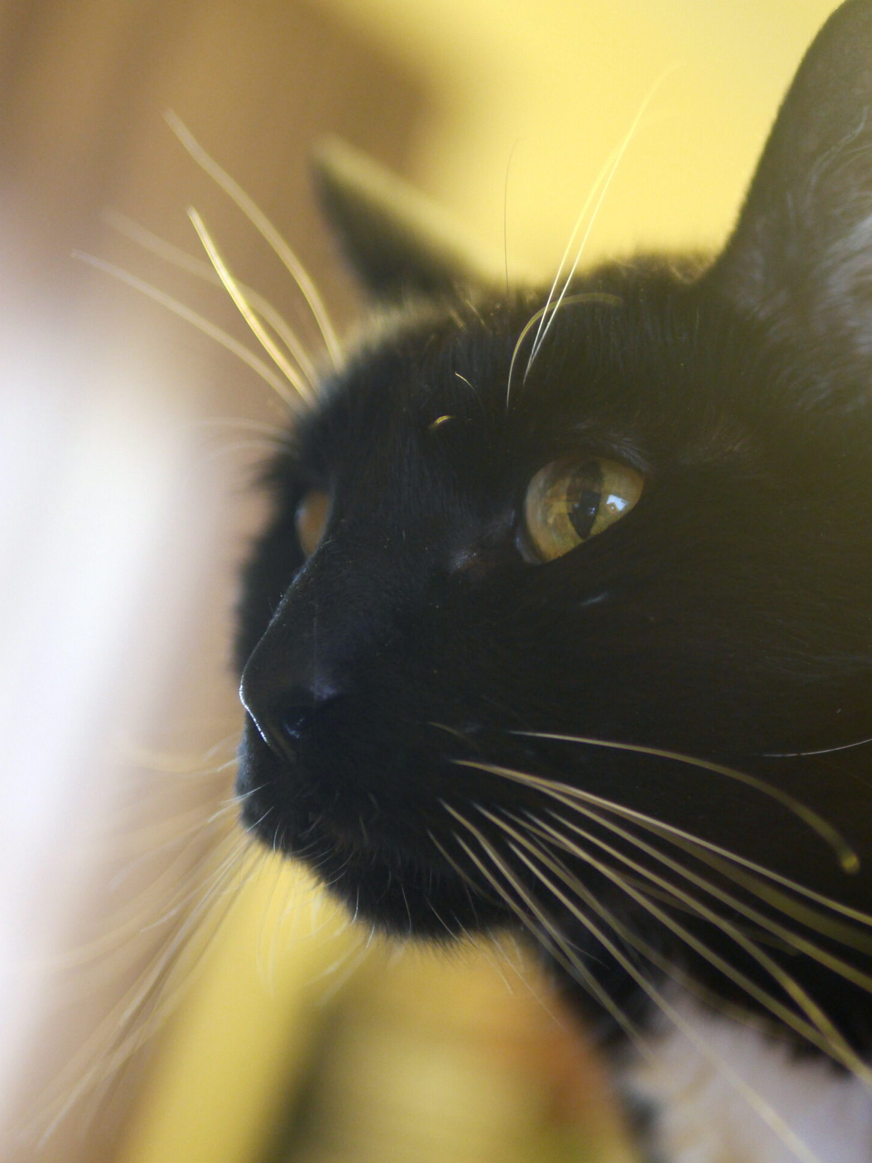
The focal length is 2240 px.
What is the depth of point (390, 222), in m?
0.344
